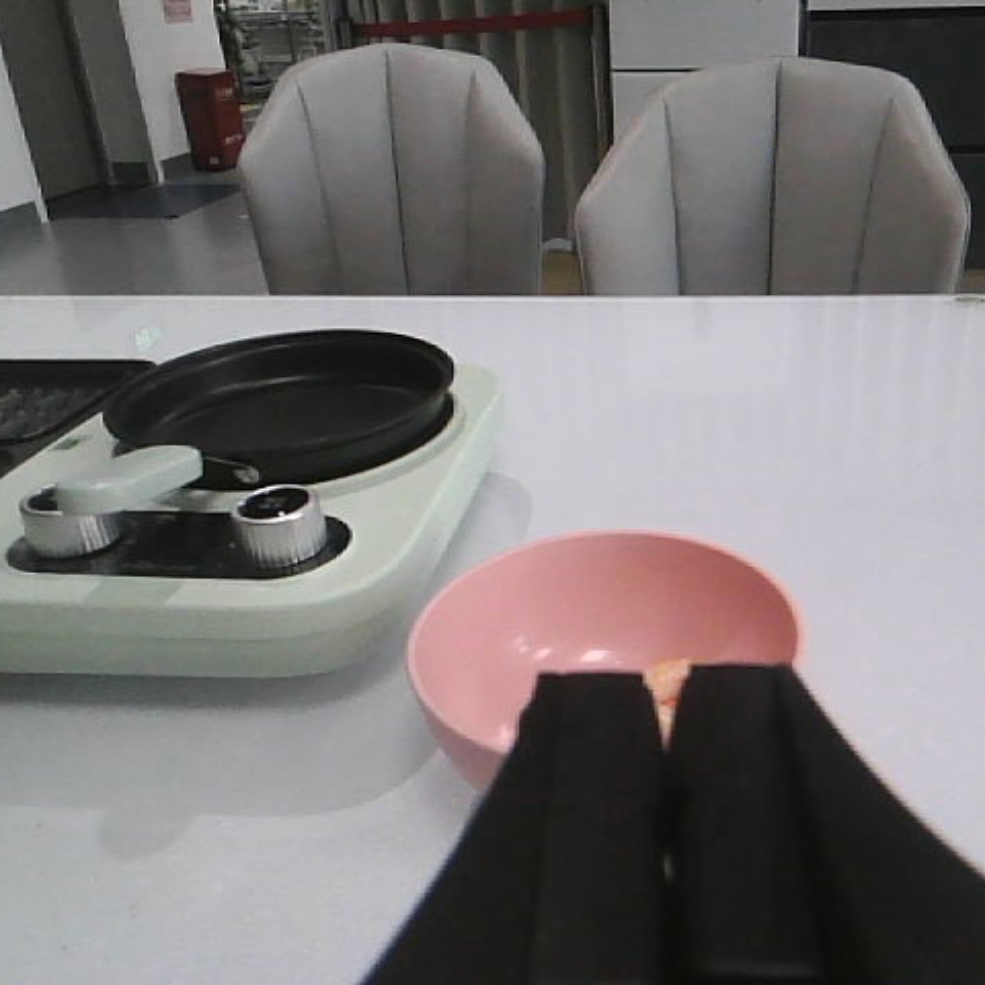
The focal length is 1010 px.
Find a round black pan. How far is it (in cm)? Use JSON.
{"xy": [335, 401], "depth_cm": 54.2}
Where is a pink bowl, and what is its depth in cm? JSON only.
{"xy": [628, 600], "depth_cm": 39.3}
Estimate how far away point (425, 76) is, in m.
1.718
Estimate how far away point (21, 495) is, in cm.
44.0
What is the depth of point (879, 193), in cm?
124.1
